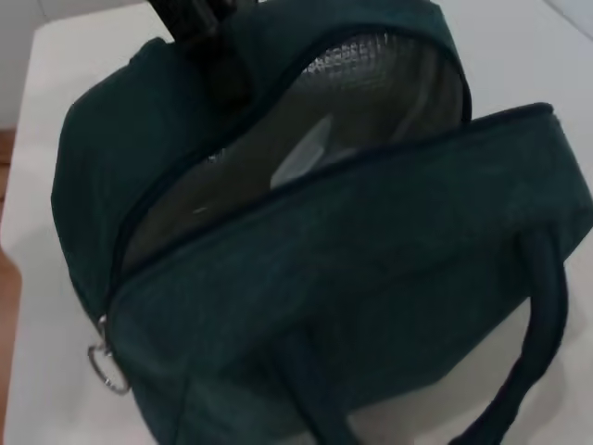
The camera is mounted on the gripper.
Prompt: How far is the point at (24,95) to the point at (60,31)? I need it in cm. Digits only.
Response: 13.1

Prompt: Depth of the point at (567,90) from the viewer? I need it in cm. Digits only.
Response: 54.8

Prompt: Is the point at (573,133) less than 80 centimetres away from where the picture was taken?
Response: yes

Prompt: How far does the point at (60,31) lie from the point of view of this shot? I need it in cm. Digits only.
Response: 72.2

Prompt: How much more depth does the point at (23,15) have than the point at (9,419)? I need it in cm. Digits only.
Response: 99.1

